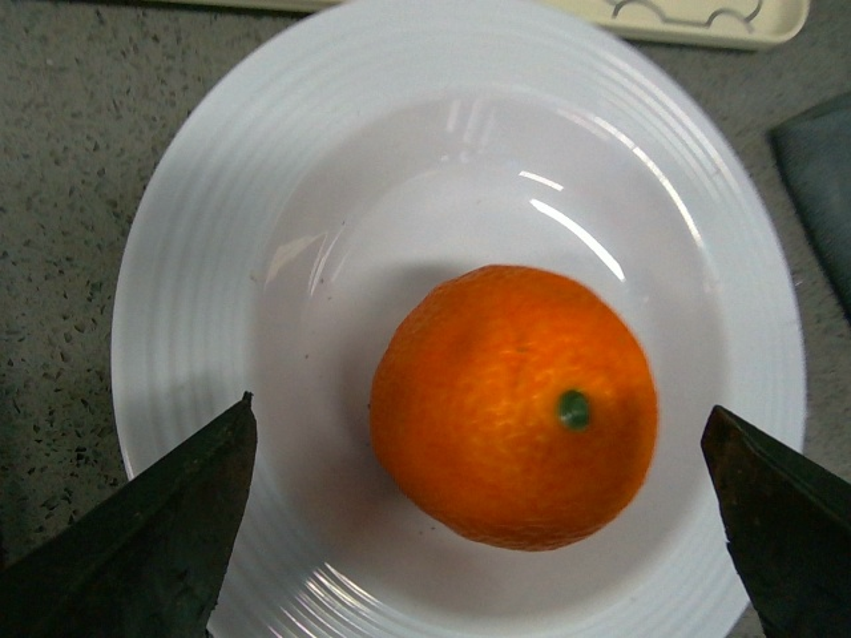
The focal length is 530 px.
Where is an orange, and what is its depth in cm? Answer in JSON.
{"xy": [512, 402], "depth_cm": 10.9}
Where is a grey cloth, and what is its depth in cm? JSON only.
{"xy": [811, 142], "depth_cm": 23.6}
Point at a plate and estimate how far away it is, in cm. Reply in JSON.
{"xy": [396, 146], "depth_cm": 16.3}
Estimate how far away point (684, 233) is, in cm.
18.7
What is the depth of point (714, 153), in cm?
18.8
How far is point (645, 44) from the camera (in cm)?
23.9
